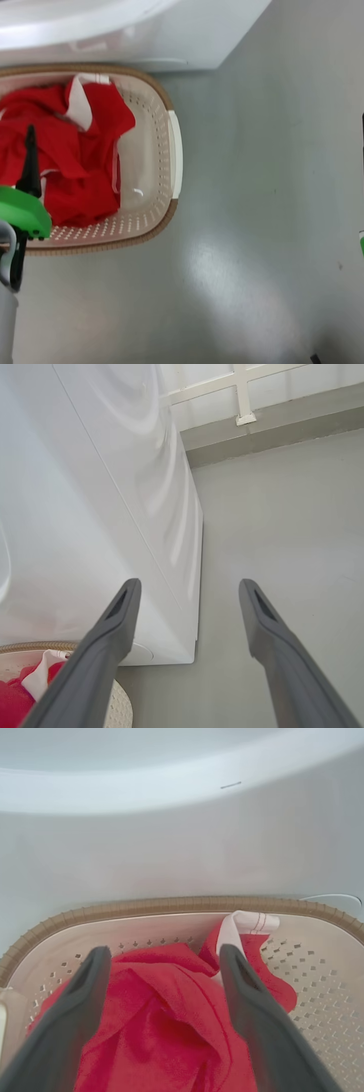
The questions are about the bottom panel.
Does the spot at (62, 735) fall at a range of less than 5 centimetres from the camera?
no
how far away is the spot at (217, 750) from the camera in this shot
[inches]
Its depth is about 5.1 inches.
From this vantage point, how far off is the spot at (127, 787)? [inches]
About 5.5 inches.
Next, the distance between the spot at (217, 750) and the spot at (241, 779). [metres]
The distance is about 0.018 metres.
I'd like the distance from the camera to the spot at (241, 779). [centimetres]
Roughly 13.7 centimetres from the viewpoint.
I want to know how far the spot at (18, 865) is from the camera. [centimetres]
Close to 16.4 centimetres.
